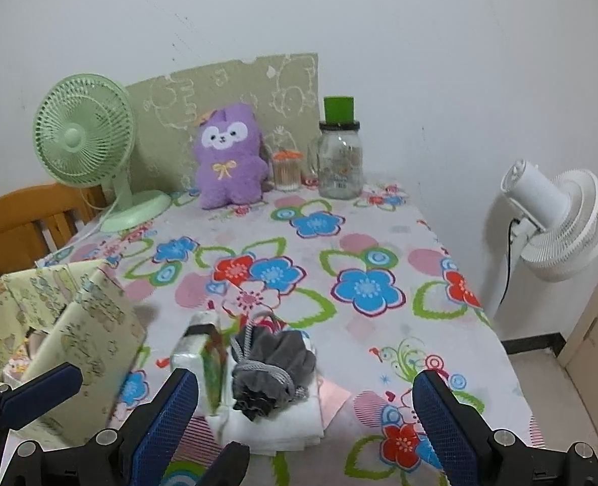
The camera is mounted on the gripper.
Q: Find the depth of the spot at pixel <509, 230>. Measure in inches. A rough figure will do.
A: 23 in
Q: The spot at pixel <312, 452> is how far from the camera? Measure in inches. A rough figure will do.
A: 7 in
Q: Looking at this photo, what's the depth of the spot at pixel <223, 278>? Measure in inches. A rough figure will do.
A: 15 in
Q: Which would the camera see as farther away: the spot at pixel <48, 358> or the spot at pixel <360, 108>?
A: the spot at pixel <360, 108>
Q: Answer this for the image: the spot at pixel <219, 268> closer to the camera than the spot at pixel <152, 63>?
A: yes
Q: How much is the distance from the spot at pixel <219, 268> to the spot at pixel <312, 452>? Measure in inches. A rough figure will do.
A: 11 in
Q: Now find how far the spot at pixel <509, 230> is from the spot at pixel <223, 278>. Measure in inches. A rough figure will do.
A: 24 in
